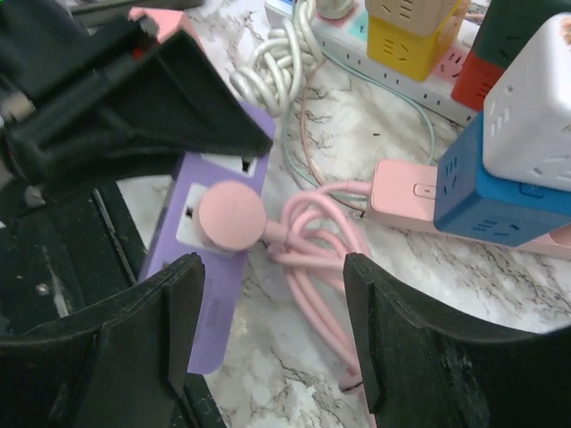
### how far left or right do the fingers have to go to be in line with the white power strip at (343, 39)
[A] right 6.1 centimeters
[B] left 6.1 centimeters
[A]

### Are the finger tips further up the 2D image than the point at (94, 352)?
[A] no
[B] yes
[B]

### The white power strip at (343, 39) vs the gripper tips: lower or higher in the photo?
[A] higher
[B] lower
[A]

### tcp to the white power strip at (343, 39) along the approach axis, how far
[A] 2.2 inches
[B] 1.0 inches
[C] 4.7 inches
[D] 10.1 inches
[D]

